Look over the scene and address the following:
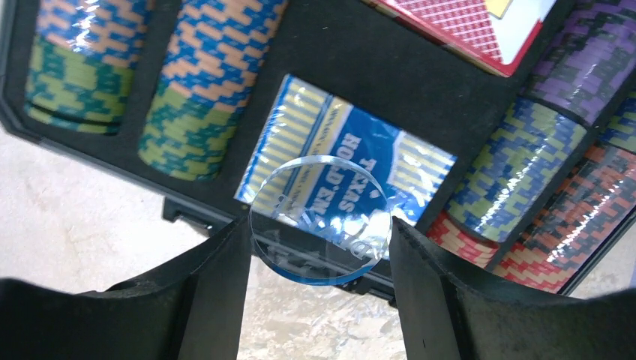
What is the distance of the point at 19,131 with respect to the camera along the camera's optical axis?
15.5 centimetres

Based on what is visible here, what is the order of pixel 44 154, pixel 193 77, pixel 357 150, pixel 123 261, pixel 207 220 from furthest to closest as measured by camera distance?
1. pixel 123 261
2. pixel 44 154
3. pixel 207 220
4. pixel 357 150
5. pixel 193 77

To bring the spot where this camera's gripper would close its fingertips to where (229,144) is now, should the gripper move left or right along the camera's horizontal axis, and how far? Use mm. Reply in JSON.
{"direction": "left", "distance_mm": 44}

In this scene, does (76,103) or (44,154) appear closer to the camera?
(76,103)

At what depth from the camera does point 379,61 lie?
5.89 inches

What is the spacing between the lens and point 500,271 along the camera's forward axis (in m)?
0.192

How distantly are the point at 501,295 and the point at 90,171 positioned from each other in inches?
10.15

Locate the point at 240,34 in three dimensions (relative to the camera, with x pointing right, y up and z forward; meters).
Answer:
(-0.034, 0.060, 0.131)

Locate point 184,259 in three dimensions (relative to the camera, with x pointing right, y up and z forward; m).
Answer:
(-0.040, -0.021, 0.092)

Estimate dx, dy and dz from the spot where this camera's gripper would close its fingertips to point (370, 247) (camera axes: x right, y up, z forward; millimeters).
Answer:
(23, -2, 0)

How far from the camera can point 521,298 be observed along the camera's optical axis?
61 mm

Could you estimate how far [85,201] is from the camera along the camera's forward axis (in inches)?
9.22

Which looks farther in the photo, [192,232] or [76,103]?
[192,232]

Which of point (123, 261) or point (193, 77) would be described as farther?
point (123, 261)

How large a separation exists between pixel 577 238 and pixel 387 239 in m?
0.107

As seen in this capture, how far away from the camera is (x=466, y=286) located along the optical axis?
7.3 cm

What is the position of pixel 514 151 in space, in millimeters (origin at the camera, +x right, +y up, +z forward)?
(91, 16, 154)

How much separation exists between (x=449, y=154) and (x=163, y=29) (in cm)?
14.3

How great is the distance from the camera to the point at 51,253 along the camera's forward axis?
25.0 centimetres

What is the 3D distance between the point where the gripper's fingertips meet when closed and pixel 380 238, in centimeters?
2.8

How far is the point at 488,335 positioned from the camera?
0.061 meters

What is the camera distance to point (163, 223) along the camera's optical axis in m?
0.242

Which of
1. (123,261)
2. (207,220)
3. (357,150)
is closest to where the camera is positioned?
(357,150)

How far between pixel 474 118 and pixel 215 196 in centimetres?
13.6

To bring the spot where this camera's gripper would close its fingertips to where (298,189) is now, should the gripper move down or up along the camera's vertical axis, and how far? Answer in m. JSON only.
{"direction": "up", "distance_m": 0.024}

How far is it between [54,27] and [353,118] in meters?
0.126

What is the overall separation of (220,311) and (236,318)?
20 millimetres
